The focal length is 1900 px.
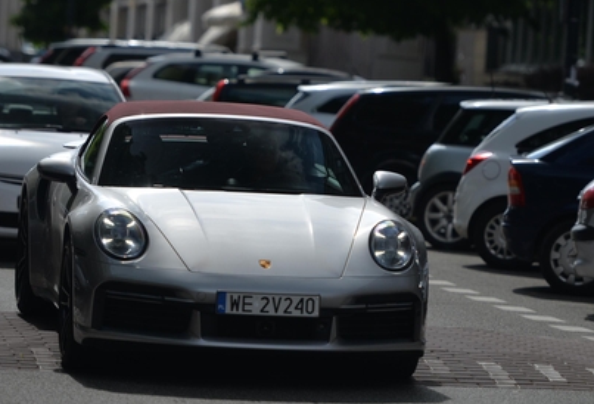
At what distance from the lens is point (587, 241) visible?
14.3 meters

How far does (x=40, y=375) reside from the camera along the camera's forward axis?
928 cm

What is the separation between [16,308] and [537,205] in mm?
5532

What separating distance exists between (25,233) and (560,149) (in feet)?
19.9

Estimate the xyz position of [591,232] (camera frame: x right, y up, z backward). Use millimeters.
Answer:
(2215, -227, -14250)

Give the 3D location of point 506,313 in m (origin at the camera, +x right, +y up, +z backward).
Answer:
(1.53, -0.81, -13.84)

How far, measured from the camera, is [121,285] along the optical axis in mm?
9072

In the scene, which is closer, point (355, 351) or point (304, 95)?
point (355, 351)

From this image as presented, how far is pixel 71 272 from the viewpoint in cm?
947

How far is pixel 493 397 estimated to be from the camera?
931 cm

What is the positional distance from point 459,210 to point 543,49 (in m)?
23.3

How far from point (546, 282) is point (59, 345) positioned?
7996 mm

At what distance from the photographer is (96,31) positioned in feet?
251

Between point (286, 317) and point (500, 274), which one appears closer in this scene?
point (286, 317)

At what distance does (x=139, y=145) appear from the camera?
407 inches

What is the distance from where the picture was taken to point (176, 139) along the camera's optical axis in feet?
33.9

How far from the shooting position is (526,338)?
40.0ft

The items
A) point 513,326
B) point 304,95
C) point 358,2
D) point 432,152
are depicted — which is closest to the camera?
point 513,326

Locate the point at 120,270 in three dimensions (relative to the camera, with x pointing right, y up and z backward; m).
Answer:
(-0.85, -0.33, -9.08)

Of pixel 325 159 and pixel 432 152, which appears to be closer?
pixel 325 159

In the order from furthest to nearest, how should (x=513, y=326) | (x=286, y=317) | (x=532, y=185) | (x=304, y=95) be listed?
(x=304, y=95) → (x=532, y=185) → (x=513, y=326) → (x=286, y=317)

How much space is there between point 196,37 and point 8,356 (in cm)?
6035

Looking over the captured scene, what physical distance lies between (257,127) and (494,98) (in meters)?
11.4
